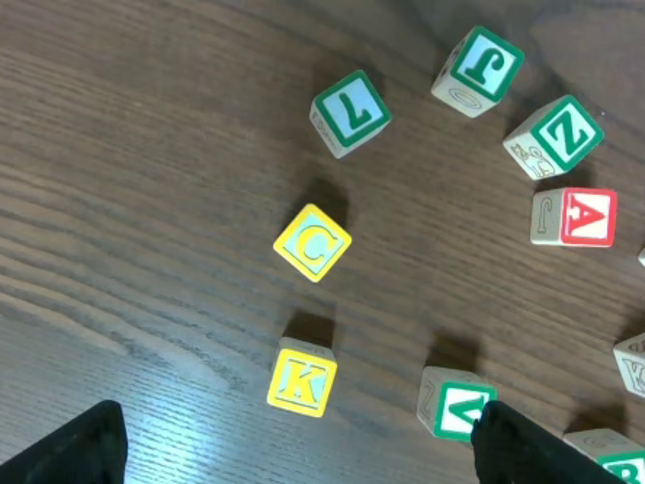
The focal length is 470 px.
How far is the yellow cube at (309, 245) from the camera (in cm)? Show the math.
Physical size ≈ 2.9 cm
Endpoints: (294, 265), (331, 220)
Size in the image = √((331 − 294)² + (265 − 220)²) = 58 px
Depth = focal length × physical size / size in the image = 470 × 2.9 / 58 = 23.5 cm
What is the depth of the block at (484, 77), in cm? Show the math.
Physical size ≈ 3.4 cm
Endpoints: (449, 56), (506, 90)
Size in the image = √((506 − 449)² + (90 − 56)²) = 66 px
Depth = focal length × physical size / size in the image = 470 × 3.4 / 66 = 24.2 cm
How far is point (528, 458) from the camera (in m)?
0.075
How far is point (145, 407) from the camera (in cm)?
26.8
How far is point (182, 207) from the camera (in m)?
0.265
